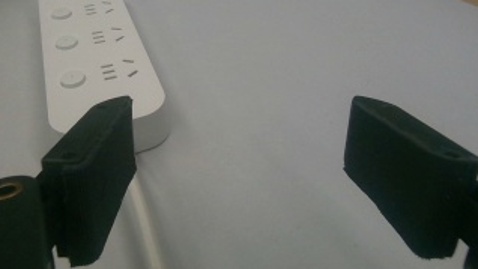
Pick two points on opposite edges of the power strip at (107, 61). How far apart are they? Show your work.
Real span ≈ 6.8 cm
Edges: (44, 69), (147, 57)
Span in the image = √((147 − 44)² + (69 − 57)²) = 104 px
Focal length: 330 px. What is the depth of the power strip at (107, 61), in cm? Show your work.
Distance = focal length × real span / span in the image = 330 × 6.8 / 104 = 21.6 cm
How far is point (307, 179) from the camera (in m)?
0.199
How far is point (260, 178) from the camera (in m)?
0.199
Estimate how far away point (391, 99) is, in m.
0.254
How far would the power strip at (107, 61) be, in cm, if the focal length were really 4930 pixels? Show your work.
Distance = focal length × real span / span in the image = 4930 × 6.8 / 104 = 322.3 cm
